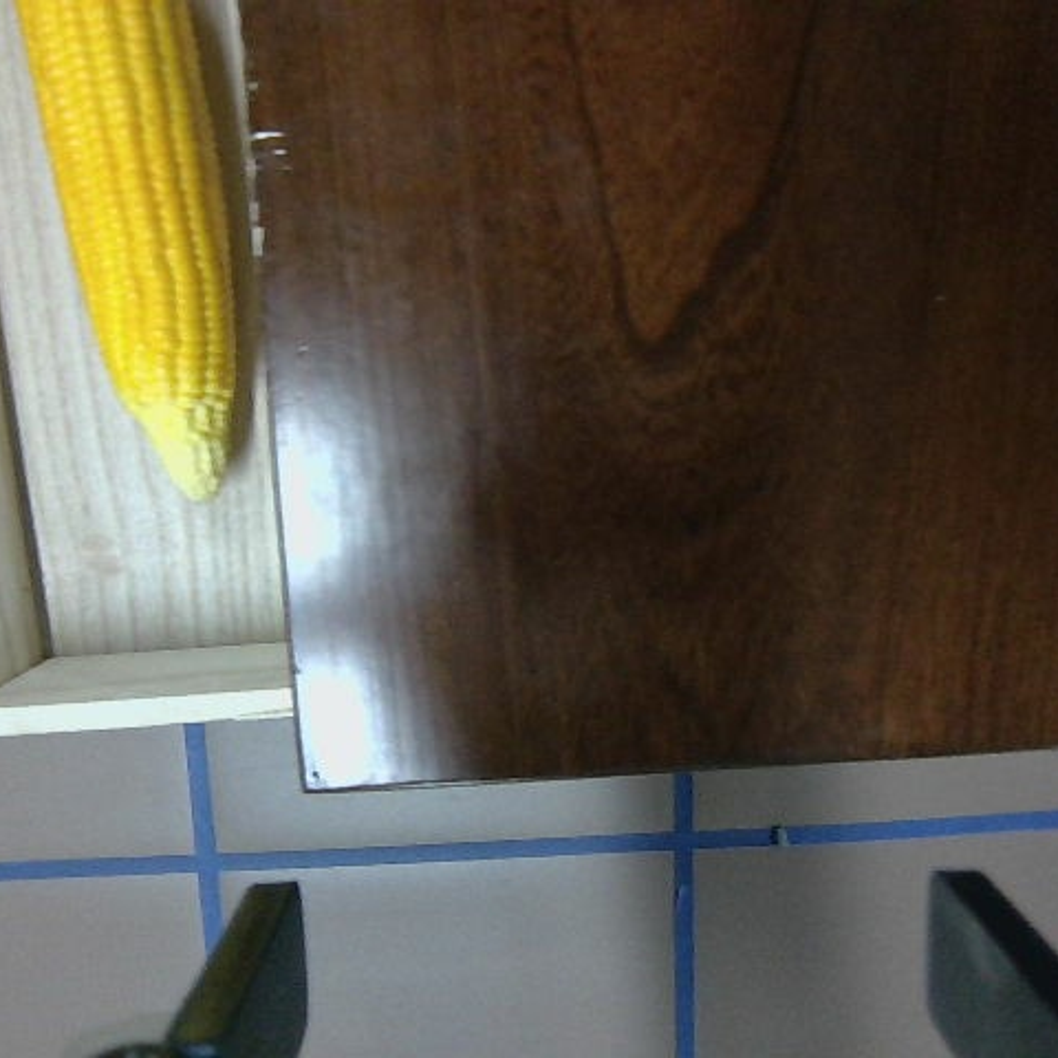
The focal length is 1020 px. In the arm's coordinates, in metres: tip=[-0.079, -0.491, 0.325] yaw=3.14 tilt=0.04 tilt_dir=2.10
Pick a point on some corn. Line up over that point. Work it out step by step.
Corn: pixel (128, 131)
Going straight down, the gripper lands at: (568, 677)
Offset right in the image ≈ -0.124 m
Offset up in the image ≈ 0.157 m
Image right, in the arm's axes = (cos(yaw), sin(yaw)) = (cos(3.14), sin(3.14)) = (-1.000, 0.002)
Image up, in the arm's axes = (-sin(yaw), cos(yaw)) = (-0.002, -1.000)
Move = offset right × image right + offset up × image up = -0.124 × (-1.000, 0.002) + 0.157 × (-0.002, -1.000) = (0.124, -0.157) m
New position = tip + move = (-0.079, -0.491) + (0.124, -0.157) = (0.045, -0.648) m
Length of the move = √(0.124² + (-0.157)²) = 0.200 m
Lined up already (within 0.02 m)? 0.200 ≥ 0.02, so no
